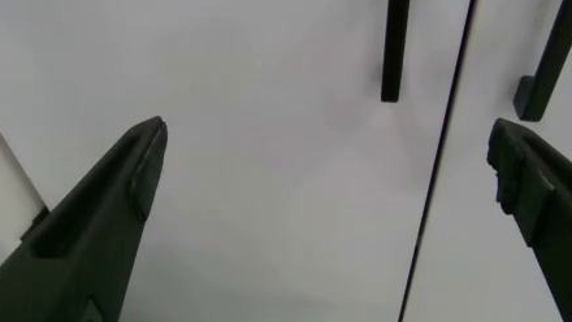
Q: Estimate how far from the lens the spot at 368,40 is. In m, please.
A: 0.250 m
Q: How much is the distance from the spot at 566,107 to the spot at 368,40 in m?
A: 0.122 m
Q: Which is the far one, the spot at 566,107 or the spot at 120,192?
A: The spot at 566,107
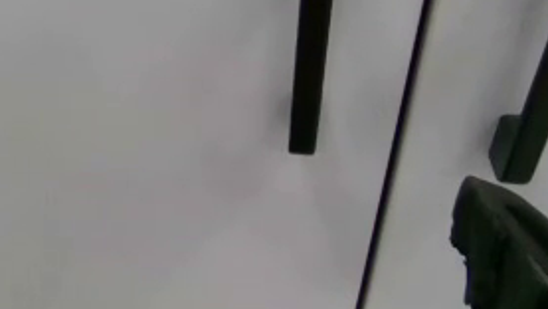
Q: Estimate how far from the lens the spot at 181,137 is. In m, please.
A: 0.289 m
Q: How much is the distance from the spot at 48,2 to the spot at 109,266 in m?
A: 0.147 m
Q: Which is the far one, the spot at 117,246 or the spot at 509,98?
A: The spot at 117,246
